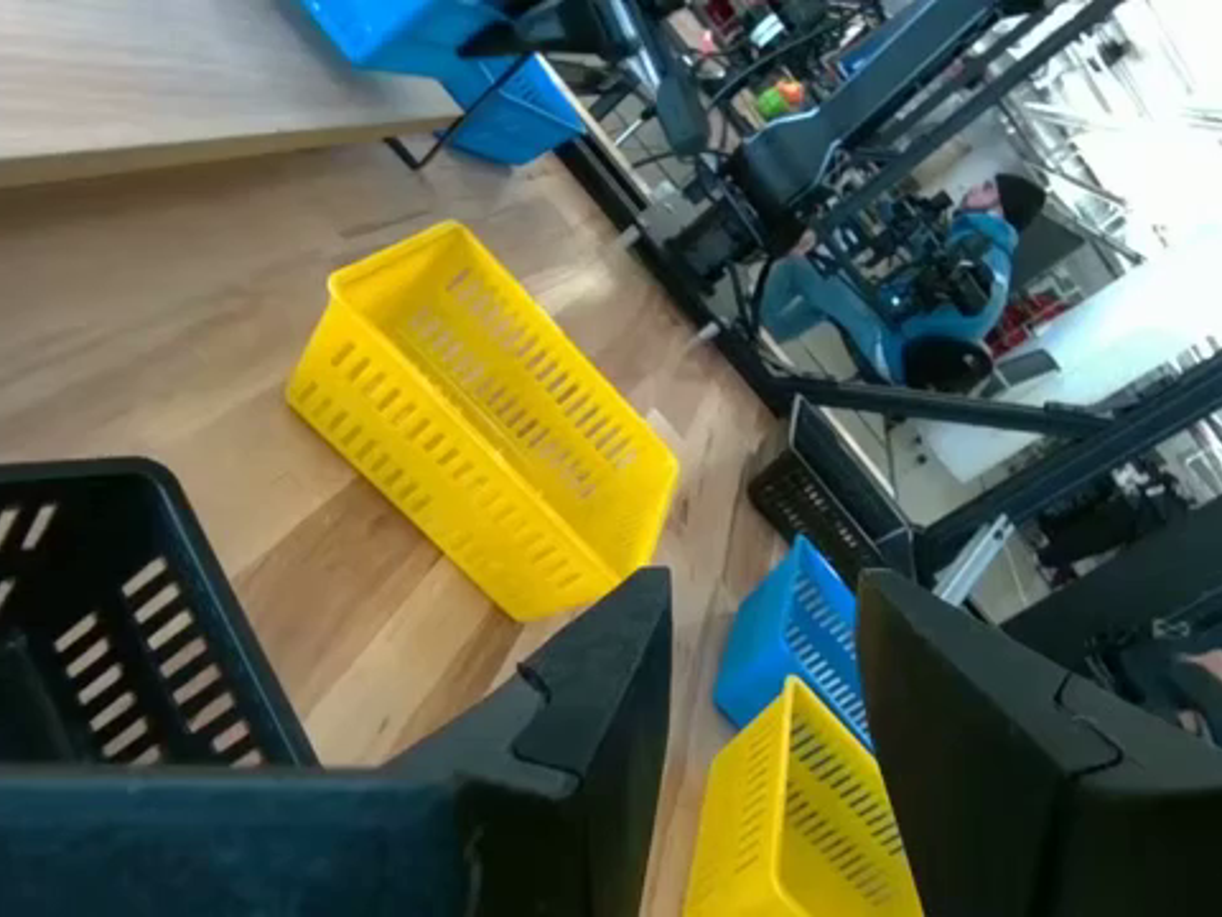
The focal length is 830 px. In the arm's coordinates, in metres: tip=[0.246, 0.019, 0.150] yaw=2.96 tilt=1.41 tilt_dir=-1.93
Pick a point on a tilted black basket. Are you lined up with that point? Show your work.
Tilted black basket: at (36, 625)
Where the gripper would land, going straight down: below the picture
Offset right in the picture ≈ -0.066 m
Offset up in the picture ≈ 0.055 m
Picture right, in the arm's axes = (cos(yaw), sin(yaw)) = (cos(2.96), sin(2.96)) = (-0.984, 0.181)
Picture up, in the arm's axes = (-sin(yaw), cos(yaw)) = (-0.181, -0.984)
Move = offset right × picture right + offset up × picture up = -0.066 × (-0.984, 0.181) + 0.055 × (-0.181, -0.984) = (0.055, -0.066) m
New position = tip + move = (0.246, 0.019) + (0.055, -0.066) = (0.301, -0.047) m
Distance to move = √(0.055² + (-0.066)²) = 0.086 m
Lined up (within 0.02 m)? 0.086 ≥ 0.02, so no
